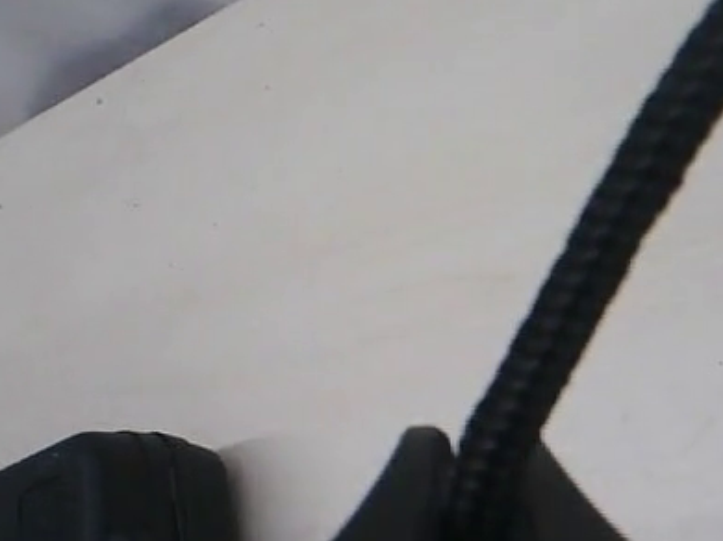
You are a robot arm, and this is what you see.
### How far into the scene is pixel (x=164, y=193), counting from the camera?
That's 39.5cm.

### Tell me if pixel (x=247, y=71) is beyond 80cm from the camera. Return a boolean.
False

### Work out which of pixel (x=21, y=528) and pixel (x=197, y=330) is closer to the camera.
pixel (x=21, y=528)

### Could you estimate how far pixel (x=660, y=354) is from the camera?
Roughly 24.8cm.

### Can you tell me whether pixel (x=190, y=352) or pixel (x=653, y=443) is closer to the camera?
Should be pixel (x=653, y=443).

